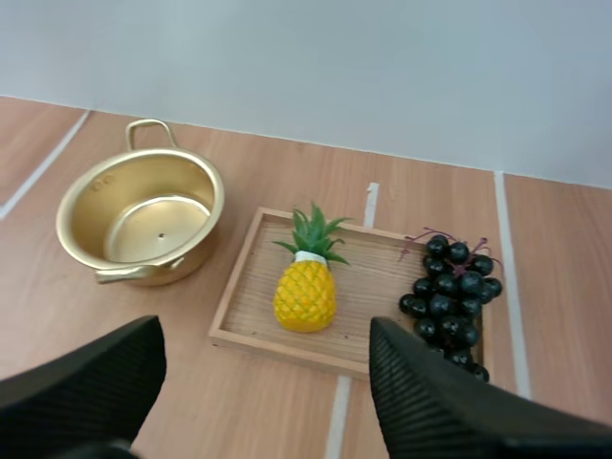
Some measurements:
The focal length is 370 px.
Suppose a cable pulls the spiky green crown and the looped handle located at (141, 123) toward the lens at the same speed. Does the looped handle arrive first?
no
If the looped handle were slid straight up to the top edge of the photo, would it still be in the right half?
no
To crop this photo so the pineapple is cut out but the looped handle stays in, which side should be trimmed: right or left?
right
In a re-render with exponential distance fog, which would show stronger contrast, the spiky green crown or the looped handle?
the spiky green crown
